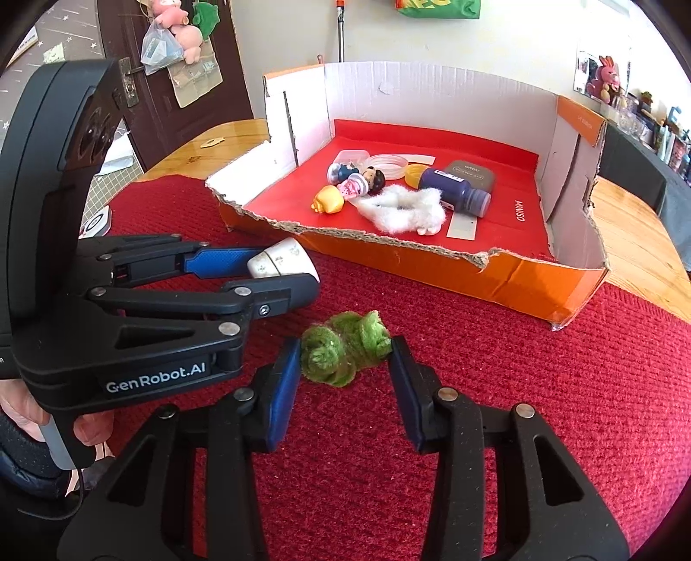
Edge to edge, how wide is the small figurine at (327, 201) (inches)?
Probably around 0.9 in.
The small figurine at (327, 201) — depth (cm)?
Estimated at 19.7 cm.
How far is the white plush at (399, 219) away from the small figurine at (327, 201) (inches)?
Approximately 2.3 in.
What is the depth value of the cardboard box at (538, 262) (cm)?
9.2 cm from the camera.
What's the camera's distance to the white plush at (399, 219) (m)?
That's 0.174 m.
